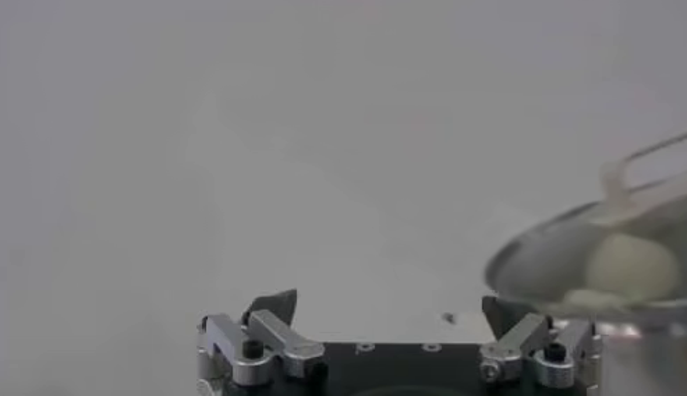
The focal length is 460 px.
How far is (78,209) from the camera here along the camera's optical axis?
0.729m

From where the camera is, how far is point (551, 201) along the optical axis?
25.13 inches

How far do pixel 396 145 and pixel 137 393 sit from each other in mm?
563

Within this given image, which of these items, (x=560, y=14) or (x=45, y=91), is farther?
(x=45, y=91)

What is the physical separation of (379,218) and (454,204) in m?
0.111

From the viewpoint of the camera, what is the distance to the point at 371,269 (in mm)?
683

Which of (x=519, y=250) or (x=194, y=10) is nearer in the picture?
(x=519, y=250)

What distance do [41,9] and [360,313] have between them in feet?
2.130

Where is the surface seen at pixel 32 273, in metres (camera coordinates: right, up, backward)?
(-0.490, -0.120, -0.745)

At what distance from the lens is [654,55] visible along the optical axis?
0.591m

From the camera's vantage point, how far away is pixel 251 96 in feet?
2.224

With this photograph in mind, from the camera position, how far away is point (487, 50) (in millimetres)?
614

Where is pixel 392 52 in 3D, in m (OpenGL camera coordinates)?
(0.069, 0.204, -0.639)

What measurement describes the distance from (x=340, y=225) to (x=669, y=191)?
414 millimetres

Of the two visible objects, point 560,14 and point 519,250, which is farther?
point 560,14

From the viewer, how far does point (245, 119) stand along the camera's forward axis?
0.684 m

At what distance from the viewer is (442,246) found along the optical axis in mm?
667
